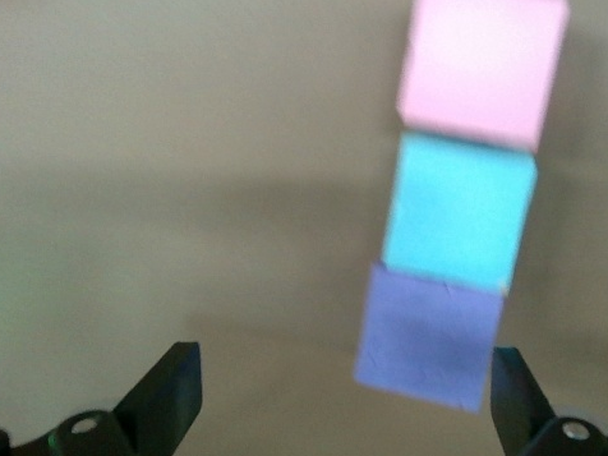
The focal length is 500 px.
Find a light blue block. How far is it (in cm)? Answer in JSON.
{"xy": [460, 201], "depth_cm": 21.9}
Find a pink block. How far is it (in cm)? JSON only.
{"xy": [486, 35], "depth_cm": 19.7}
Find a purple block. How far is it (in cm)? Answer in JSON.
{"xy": [429, 331], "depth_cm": 23.4}
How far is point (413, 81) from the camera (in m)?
0.209
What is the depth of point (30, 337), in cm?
35.6
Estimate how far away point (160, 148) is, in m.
0.306
